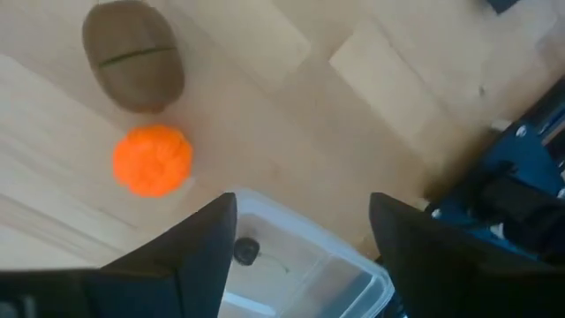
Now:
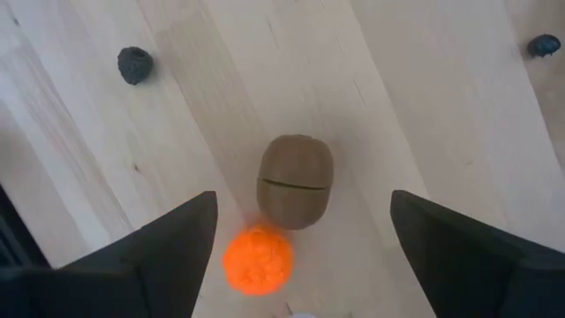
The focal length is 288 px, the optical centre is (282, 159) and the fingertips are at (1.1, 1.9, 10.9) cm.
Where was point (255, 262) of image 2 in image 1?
[146, 160]
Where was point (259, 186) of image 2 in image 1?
[98, 77]
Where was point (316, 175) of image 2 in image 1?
[146, 33]
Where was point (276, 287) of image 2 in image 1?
[182, 173]
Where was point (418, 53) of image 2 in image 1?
out of view
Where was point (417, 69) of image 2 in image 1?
out of view
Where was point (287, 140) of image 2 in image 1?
[102, 9]
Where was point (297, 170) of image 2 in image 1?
[125, 38]
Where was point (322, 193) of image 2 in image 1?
[166, 51]
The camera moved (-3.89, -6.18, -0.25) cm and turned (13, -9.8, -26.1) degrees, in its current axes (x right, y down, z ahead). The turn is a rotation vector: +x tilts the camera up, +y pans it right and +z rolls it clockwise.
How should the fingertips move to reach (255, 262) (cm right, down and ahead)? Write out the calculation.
Same point in image 1: (146, 160)
Lens distortion: small
With the camera's turn undone = (146, 160) rotated by (-13, 9.8, 26.1) degrees = (199, 176)
Disparity in y = 176 - 262 = -86 px
Pixels from centre = 176 - 159 = 17 px
Depth = (focal length * move down - pixels from centre * move ahead) / disparity = (288 * (-6.18) - 17 * (-0.25)) / (-86) = (-1779.84 - (-4.25)) / (-86) = -1775.59 / (-86) = 20.6 cm
Right of the camera = (x - centre x) * depth / focal length = (255 - 282) * 20.6 / 288 = -1.9 cm
Down from the camera = (y - centre y) * depth / focal length = (262 - 159) * 20.6 / 288 = 7.4 cm
From the fingertips = (right, down, depth) - fingertips = (-1.9, 7.4, 20.6) - (1.1, 1.9, 10.9) = (-3.0, 5.5, 9.7) cm
Is that point where the fingertips would close? no
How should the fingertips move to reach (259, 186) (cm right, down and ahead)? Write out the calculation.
Same point in image 1: (98, 77)
Lens distortion: small
With the camera's turn undone = (98, 77) rotated by (-13, 9.8, 26.1) degrees = (201, 94)
Disparity in y = 94 - 186 = -92 px
Pixels from centre = 94 - 159 = -65 px
Depth = (focal length * move down - pixels from centre * move ahead) / disparity = (288 * (-6.18) - (-65) * (-0.25)) / (-92) = (-1779.84 - 16.25) / (-92) = -1796.09 / (-92) = 19.5 cm
Right of the camera = (x - centre x) * depth / focal length = (259 - 282) * 19.5 / 288 = -1.6 cm
Down from the camera = (y - centre y) * depth / focal length = (186 - 159) * 19.5 / 288 = 1.8 cm
From the fingertips = (right, down, depth) - fingertips = (-1.6, 1.8, 19.5) - (1.1, 1.9, 10.9) = (-2.7, -0.1, 8.6) cm
Is that point where the fingertips would close? no
